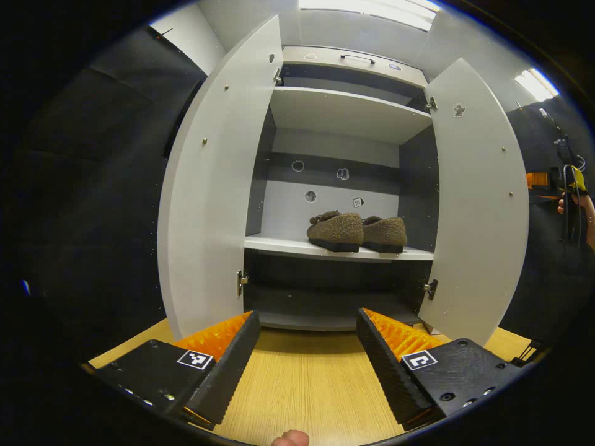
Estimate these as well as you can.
For the spot at (171,297) and the spot at (436,127), whose distance to the camera is larger? Reply in plain English. Of the spot at (171,297) and the spot at (436,127), the one farther from the camera is the spot at (436,127).
Work out how far the spot at (209,332) is from the camera's viewpoint. Reply in plain English. The z-distance from the camera to the spot at (209,332) is 4.0 inches.
I need to know: is the spot at (282,219) nearer the camera than the spot at (286,363) is? True or false? false
In terms of distance to the camera, which is greater: the spot at (361,157) or the spot at (343,240)? Reply in plain English. Between the spot at (361,157) and the spot at (343,240), the more distant from the lens is the spot at (361,157).
Taking depth into account, what's the distance between the spot at (436,127) and the spot at (282,219)? Reply in plain English. The Euclidean distance from the spot at (436,127) to the spot at (282,219) measures 22.7 inches.
